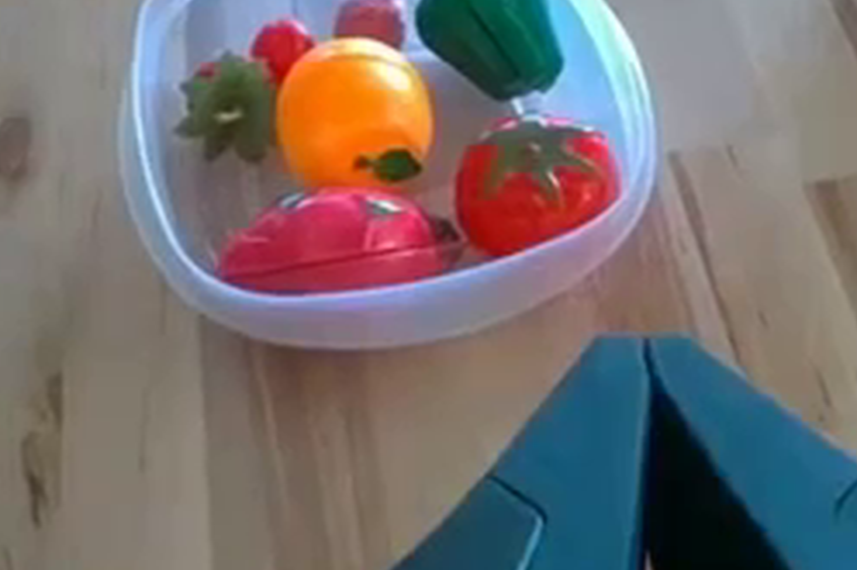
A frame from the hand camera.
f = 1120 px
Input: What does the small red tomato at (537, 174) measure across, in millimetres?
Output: Approximately 56 mm.
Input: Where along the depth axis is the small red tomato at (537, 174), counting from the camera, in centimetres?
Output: Looks like 37.4 cm.
